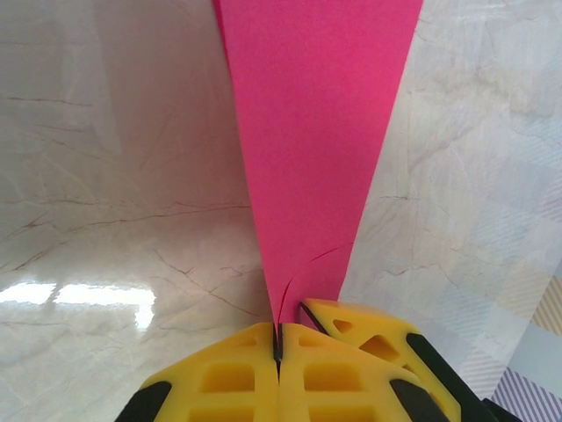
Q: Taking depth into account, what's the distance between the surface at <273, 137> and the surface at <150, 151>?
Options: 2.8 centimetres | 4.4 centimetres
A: 4.4 centimetres
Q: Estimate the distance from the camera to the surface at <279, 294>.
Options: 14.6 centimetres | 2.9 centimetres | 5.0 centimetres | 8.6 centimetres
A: 14.6 centimetres
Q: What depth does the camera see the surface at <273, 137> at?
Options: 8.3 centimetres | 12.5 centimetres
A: 12.5 centimetres
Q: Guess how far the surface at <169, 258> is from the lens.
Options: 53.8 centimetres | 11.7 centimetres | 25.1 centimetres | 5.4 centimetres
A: 11.7 centimetres
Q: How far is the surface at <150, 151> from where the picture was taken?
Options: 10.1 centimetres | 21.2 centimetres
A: 10.1 centimetres
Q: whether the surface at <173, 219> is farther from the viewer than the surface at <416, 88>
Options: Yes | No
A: No
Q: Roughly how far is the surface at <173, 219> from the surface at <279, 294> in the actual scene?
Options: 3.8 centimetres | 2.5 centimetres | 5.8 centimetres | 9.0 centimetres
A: 5.8 centimetres
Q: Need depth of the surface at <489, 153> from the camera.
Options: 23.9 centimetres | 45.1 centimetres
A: 23.9 centimetres
